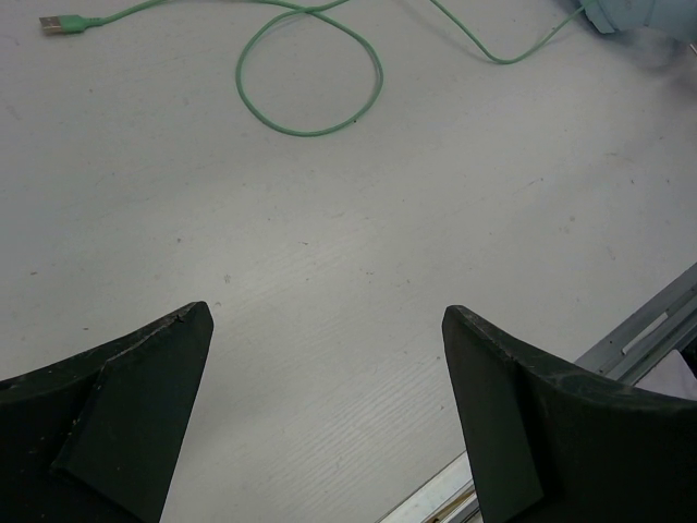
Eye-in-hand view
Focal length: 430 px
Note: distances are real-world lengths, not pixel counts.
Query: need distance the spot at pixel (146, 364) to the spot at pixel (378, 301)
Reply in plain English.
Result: Estimated: 0.251 metres.
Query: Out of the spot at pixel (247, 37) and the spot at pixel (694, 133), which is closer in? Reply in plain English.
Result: The spot at pixel (247, 37) is in front.
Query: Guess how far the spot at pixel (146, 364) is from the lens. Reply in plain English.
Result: Estimated at 0.103 metres.
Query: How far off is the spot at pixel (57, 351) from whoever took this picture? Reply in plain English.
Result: Approximately 0.276 metres.
